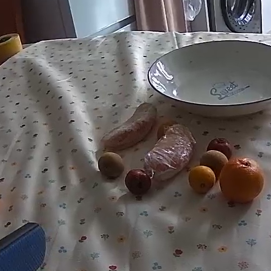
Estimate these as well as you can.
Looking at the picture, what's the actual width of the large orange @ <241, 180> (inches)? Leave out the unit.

1.6

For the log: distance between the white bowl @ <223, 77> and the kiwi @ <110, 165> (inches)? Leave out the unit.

9.5

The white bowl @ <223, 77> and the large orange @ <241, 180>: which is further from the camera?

white bowl

